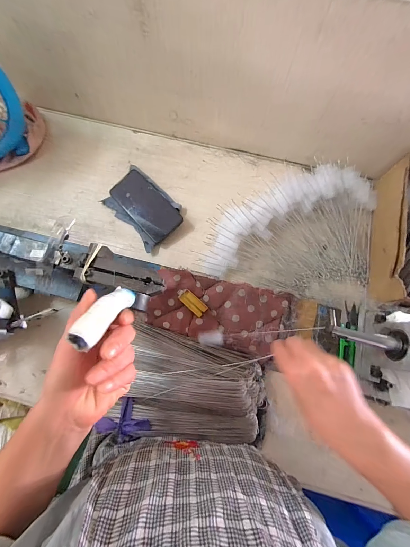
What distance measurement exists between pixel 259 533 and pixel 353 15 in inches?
22.60

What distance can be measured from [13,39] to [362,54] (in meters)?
0.59

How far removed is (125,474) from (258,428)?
0.23 meters

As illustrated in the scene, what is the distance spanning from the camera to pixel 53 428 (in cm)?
21.1

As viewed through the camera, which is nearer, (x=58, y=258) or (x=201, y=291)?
(x=58, y=258)

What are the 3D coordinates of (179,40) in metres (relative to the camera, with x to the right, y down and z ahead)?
(-0.043, -0.370, 0.390)

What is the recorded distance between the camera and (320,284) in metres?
0.49

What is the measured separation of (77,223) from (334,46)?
1.723 ft

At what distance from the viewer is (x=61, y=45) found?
1.423ft

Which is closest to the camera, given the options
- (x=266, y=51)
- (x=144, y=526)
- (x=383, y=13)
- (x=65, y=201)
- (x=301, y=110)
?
(x=144, y=526)

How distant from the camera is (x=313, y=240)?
0.50 metres

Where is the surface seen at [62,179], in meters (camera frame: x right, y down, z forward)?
(-0.317, -0.207, 0.524)

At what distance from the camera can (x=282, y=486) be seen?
0.825 ft

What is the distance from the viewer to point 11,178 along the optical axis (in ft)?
1.71

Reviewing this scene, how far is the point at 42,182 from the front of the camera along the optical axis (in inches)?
20.50

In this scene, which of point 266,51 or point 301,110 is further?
point 301,110

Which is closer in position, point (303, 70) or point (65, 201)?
point (303, 70)

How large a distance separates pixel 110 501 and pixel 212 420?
0.21 m

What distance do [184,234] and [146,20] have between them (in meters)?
0.34

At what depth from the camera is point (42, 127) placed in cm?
54.0

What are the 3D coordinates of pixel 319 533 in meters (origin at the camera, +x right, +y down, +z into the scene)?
(0.099, 0.229, 0.213)

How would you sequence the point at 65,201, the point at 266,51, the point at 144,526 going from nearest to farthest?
the point at 144,526, the point at 266,51, the point at 65,201

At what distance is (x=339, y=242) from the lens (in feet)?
1.62
